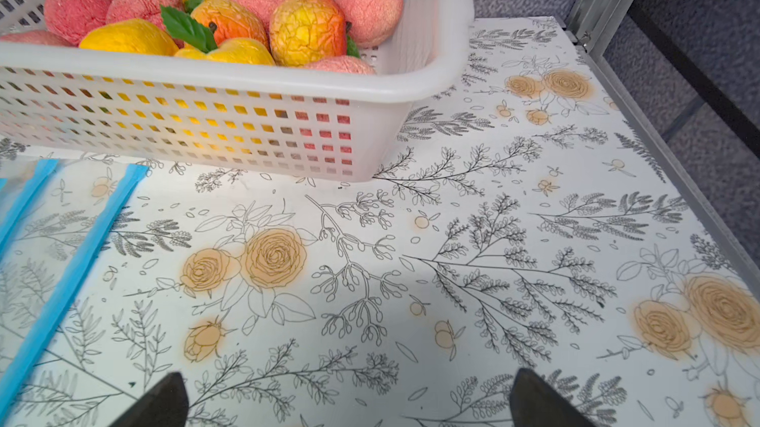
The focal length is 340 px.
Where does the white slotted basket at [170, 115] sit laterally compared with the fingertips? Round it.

Left by 10 centimetres

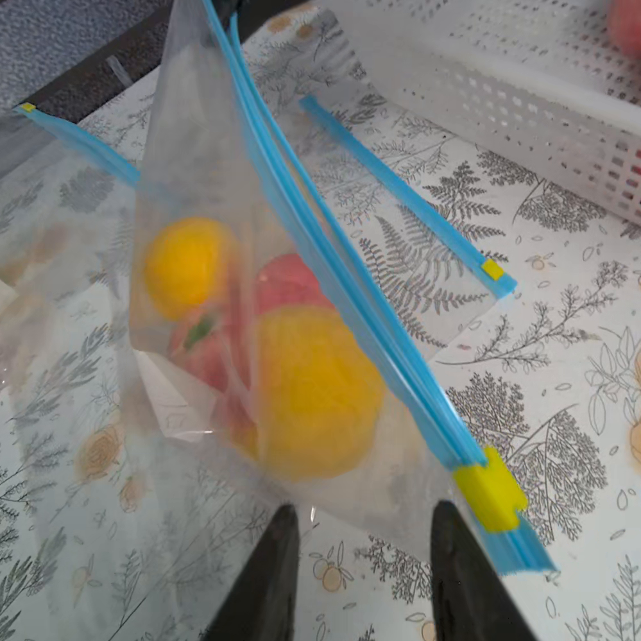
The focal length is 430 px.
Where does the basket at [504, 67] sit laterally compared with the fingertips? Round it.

Right by 8 centimetres

